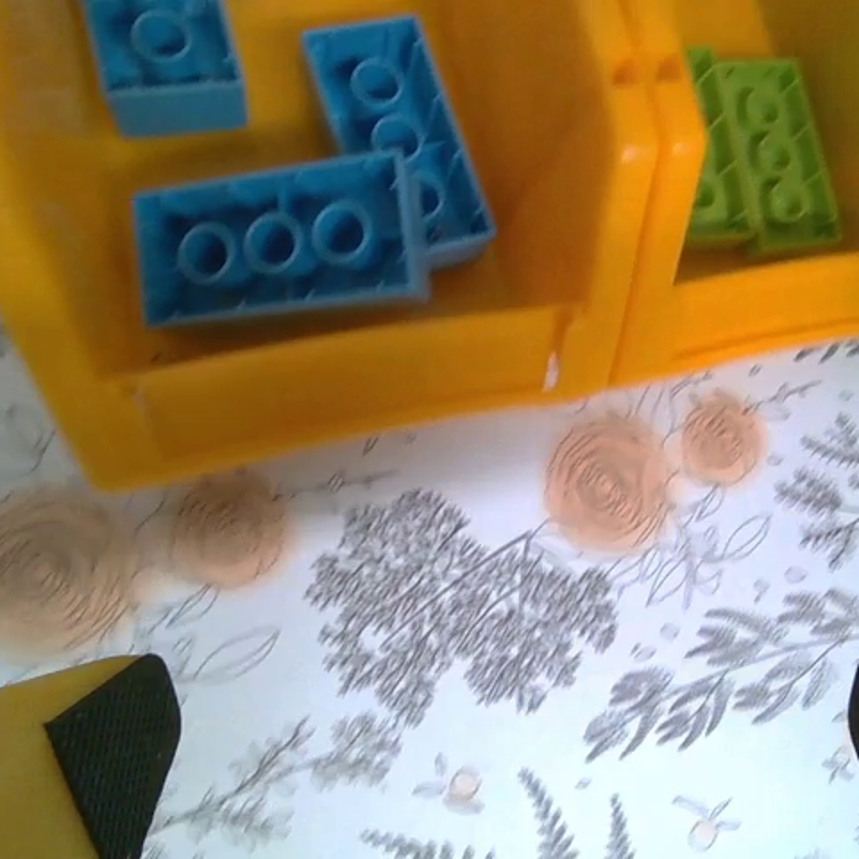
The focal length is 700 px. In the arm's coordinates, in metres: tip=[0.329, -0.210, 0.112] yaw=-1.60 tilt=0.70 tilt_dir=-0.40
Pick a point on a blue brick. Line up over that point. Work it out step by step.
Blue brick: pixel (319, 233)
Going straight down, the gripper lands at: (401, 628)
Offset right in the picture ≈ -0.027 m
Offset up in the picture ≈ 0.088 m
Picture right, in the arm's axes = (cos(yaw), sin(yaw)) = (cos(-1.60), sin(-1.60)) = (-0.029, -1.000)
Picture up, in the arm's axes = (-sin(yaw), cos(yaw)) = (1.000, -0.029)
Move = offset right × picture right + offset up × picture up = -0.027 × (-0.029, -1.000) + 0.088 × (1.000, -0.029) = (0.089, 0.024) m
Target = tip + move = (0.329, -0.210) + (0.089, 0.024) = (0.418, -0.186) m
Distance to move = √(0.089² + 0.024²) = 0.092 m
Lined up before moving (within 0.02 m)? 0.092 ≥ 0.02, so no
